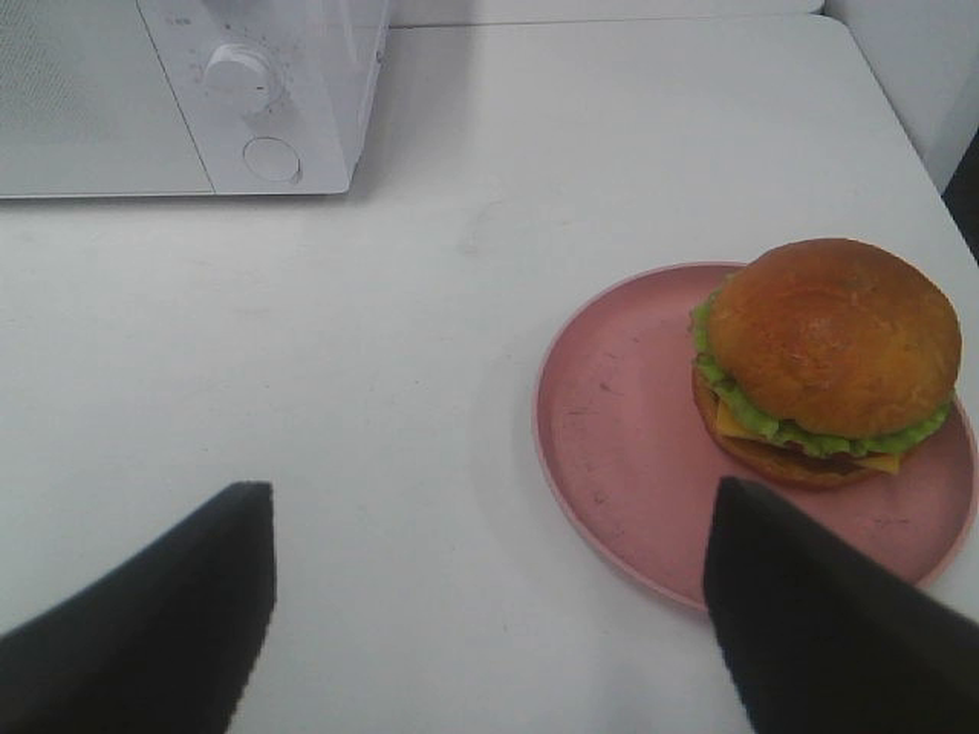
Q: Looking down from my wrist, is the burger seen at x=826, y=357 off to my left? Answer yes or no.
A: no
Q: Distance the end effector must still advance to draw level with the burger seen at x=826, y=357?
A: 7.2 inches
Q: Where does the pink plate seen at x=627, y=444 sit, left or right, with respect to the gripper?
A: right
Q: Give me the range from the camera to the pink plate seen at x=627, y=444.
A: 15.6 inches
